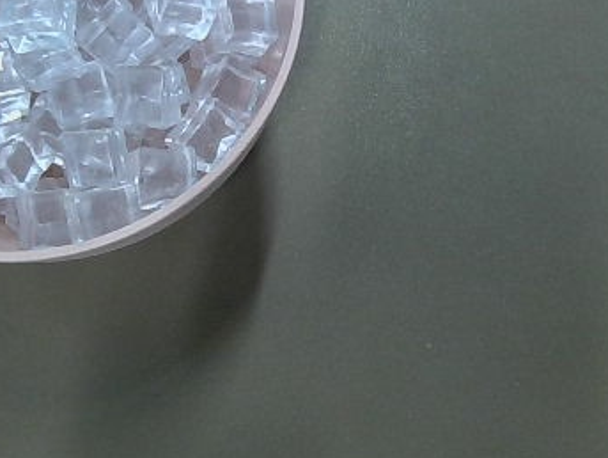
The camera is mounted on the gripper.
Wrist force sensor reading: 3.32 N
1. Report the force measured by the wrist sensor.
The wrist force sensor reads 3.32 N.
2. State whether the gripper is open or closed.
Can't tell; no gripper is visible.
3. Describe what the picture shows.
A round, pale pinkish container filled with clear ice-like cubes sits at the upper left of a plain dark grey-green surface.
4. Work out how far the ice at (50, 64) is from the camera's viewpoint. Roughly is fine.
0.32 m
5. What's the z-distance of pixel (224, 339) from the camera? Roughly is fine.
0.36 m
